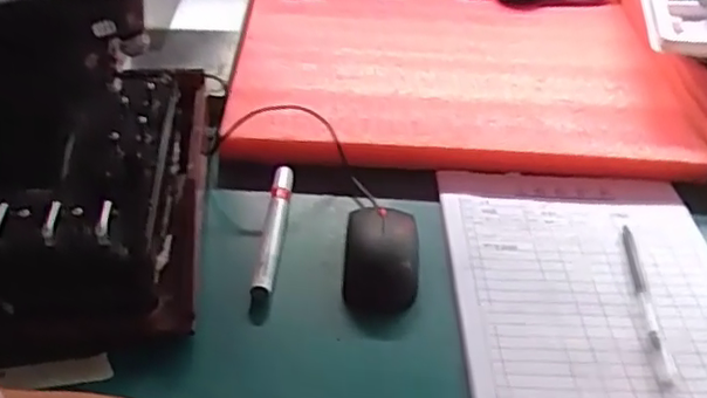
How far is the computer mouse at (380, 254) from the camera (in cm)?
54.8
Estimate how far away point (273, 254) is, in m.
0.555
